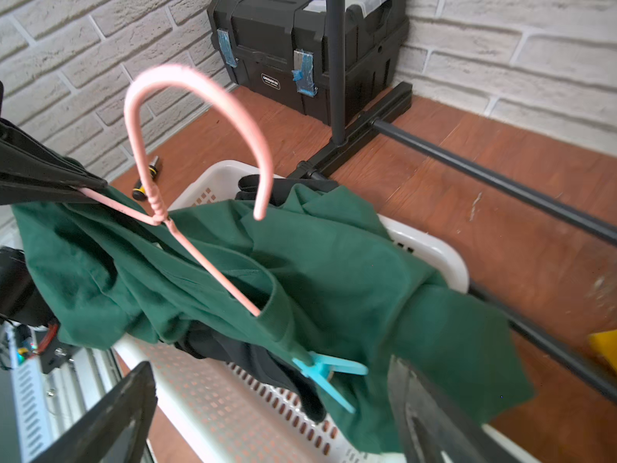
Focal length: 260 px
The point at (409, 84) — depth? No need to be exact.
53 centimetres.
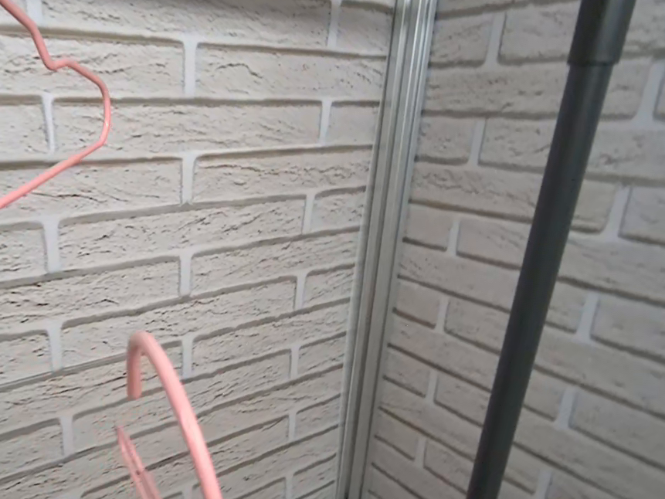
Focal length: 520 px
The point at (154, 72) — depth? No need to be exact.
46 centimetres.
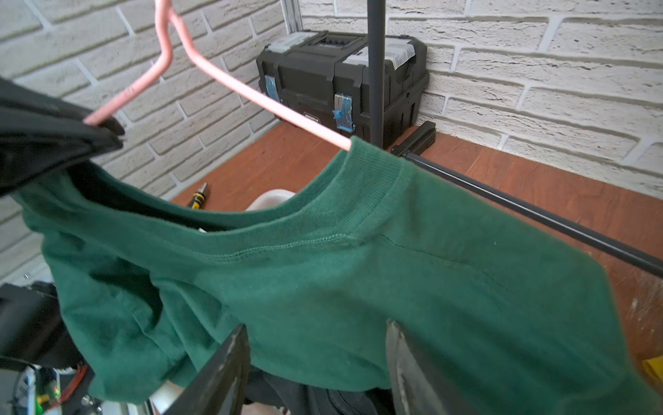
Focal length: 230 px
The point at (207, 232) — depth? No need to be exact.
15 centimetres.
